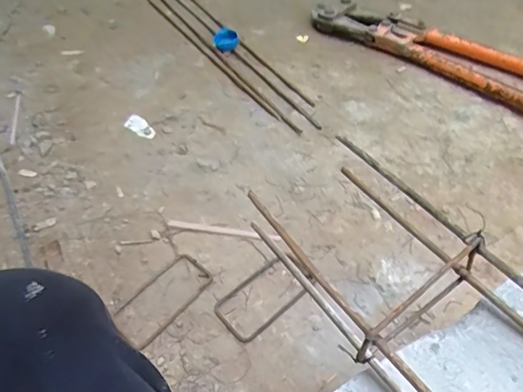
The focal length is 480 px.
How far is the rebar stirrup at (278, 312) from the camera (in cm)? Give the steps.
Opposite edges: (225, 327), (302, 265)
Physical size ≈ 13.9 cm
Apparent size = √((302 - 225)² + (327 - 265)²) = 99 px
Distance = focal length × physical size / apparent size = 480 × 13.9 / 99 = 67.4 cm
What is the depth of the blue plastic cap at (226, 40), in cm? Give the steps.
Opposite edges: (212, 40), (239, 40)
Physical size ≈ 5.9 cm
Apparent size = 239 - 212 = 27 px
Distance = focal length × physical size / apparent size = 480 × 5.9 / 27 = 104.9 cm
